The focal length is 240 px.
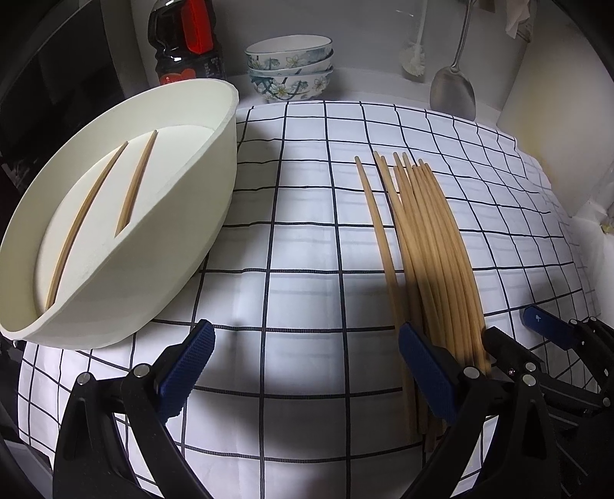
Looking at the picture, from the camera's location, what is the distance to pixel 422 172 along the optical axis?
208 millimetres

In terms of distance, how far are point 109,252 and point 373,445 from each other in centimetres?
15.6

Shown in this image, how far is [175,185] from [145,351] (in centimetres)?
11.1

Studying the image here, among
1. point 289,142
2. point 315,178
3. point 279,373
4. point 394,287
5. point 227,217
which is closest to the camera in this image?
point 279,373

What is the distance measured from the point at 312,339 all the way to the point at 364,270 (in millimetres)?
57

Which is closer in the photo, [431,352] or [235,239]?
[431,352]

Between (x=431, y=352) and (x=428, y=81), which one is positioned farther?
(x=428, y=81)

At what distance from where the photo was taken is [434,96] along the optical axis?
25.6cm

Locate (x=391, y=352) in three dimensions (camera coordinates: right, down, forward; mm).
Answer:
(50, 57, 126)

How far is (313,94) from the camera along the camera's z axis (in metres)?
0.257

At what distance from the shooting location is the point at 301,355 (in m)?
0.125

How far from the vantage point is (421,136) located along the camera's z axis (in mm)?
242

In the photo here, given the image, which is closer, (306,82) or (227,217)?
(227,217)

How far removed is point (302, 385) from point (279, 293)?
0.188 feet

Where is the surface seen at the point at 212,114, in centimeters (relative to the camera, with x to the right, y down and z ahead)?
(-9.5, -14.2, 19.0)

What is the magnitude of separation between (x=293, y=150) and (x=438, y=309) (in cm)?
19.3

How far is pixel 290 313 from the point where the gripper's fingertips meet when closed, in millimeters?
12

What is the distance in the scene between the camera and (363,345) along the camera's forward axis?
0.421ft

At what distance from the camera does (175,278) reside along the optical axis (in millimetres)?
117

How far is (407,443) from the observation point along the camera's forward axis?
0.095m

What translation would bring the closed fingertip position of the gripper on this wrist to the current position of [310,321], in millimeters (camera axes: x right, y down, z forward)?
(2, 3, 5)

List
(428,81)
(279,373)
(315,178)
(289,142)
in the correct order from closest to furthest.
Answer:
1. (279,373)
2. (315,178)
3. (289,142)
4. (428,81)

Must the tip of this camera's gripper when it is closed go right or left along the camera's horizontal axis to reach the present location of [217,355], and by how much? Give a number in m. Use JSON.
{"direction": "left", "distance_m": 0.052}

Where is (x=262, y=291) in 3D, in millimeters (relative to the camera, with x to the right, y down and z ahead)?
(-28, 22, 144)

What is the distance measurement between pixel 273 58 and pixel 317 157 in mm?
142

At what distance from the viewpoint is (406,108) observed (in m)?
0.250

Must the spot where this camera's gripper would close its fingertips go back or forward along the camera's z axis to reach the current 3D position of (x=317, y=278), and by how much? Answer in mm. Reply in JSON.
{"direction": "forward", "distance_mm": 20}
